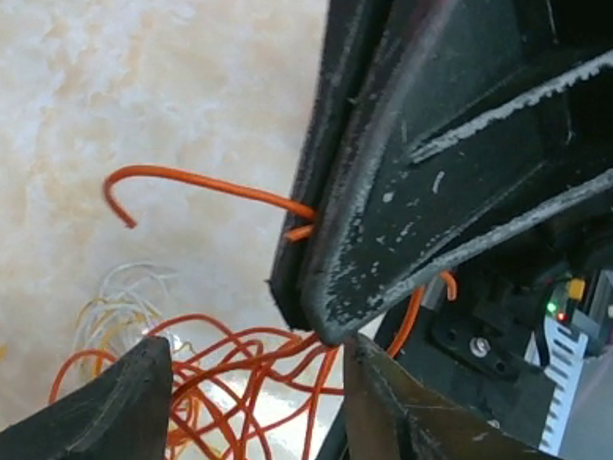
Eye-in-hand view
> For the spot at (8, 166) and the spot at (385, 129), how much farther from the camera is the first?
26.7 centimetres.
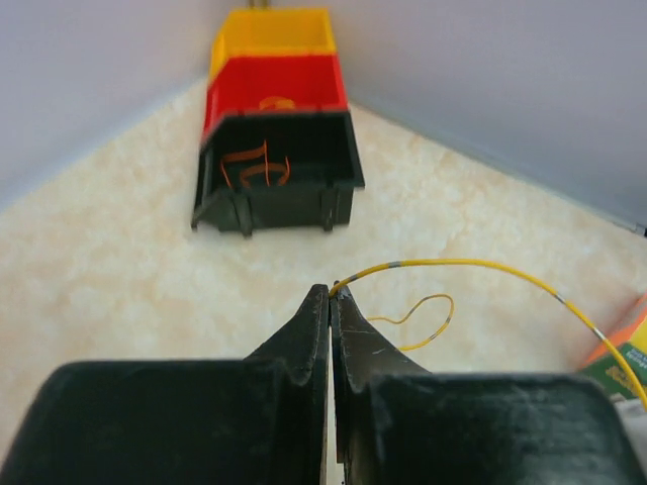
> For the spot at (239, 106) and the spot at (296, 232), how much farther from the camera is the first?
11.3 centimetres.
